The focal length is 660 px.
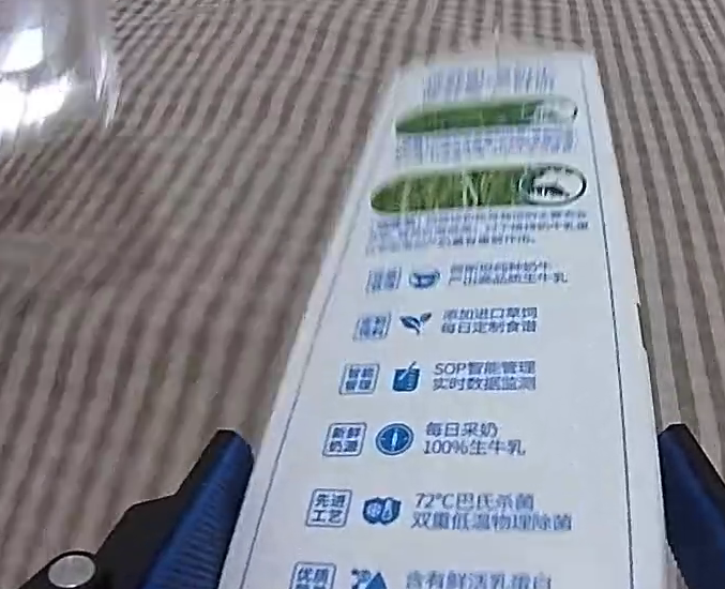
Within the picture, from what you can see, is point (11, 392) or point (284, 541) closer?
point (284, 541)

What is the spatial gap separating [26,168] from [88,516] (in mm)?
184

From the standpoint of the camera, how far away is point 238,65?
0.33m

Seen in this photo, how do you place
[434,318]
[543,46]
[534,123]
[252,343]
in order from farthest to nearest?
[543,46] → [252,343] → [534,123] → [434,318]

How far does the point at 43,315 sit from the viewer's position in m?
0.23

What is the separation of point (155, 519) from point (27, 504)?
125mm

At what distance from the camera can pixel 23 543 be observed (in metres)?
0.18

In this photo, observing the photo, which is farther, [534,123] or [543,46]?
[543,46]

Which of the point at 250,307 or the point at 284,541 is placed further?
the point at 250,307

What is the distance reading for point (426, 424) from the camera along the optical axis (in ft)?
0.38

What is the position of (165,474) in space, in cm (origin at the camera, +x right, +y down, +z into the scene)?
(-6.2, 5.6, 19.1)

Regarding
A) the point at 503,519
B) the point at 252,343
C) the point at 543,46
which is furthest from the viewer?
the point at 543,46

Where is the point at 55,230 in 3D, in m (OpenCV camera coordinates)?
(-0.134, -0.026, 0.259)

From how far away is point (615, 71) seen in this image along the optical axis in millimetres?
308

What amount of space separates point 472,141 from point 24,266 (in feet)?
0.62

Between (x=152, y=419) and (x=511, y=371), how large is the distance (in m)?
0.13

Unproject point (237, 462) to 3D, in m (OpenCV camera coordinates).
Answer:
(-0.023, 0.030, 0.114)

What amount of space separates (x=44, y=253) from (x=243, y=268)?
0.09 m

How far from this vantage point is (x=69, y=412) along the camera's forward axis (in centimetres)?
20.6

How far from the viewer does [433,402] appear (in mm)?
118

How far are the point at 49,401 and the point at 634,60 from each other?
1.063ft

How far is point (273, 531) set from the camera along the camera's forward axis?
10.5cm

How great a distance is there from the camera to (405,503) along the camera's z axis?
10.4 cm
